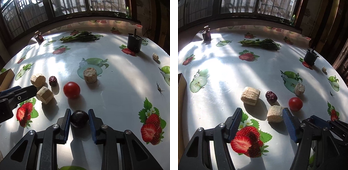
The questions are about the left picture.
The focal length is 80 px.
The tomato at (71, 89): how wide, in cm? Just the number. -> 3.1
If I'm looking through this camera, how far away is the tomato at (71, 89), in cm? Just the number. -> 13.4
